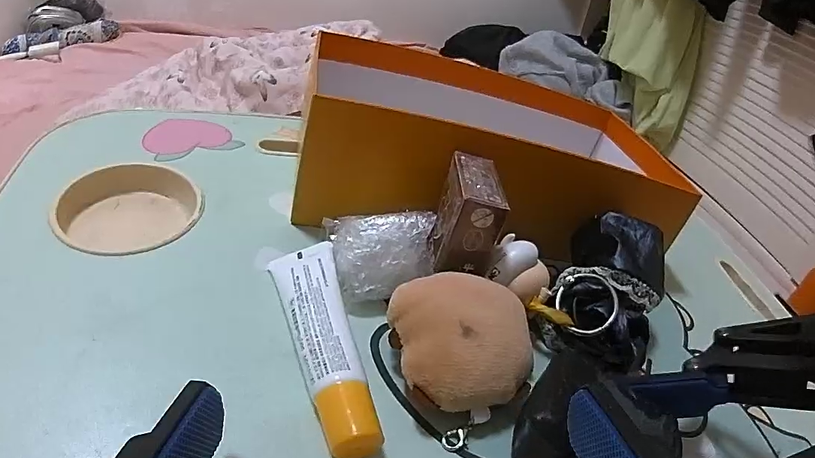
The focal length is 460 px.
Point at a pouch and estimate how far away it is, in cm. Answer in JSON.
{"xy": [553, 427], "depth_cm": 13.0}
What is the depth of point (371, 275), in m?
0.178
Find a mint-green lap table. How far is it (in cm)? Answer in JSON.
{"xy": [58, 360], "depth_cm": 12.3}
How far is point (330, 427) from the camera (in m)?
0.128
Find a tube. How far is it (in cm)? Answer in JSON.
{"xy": [324, 345], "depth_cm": 14.6}
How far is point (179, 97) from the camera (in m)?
0.703
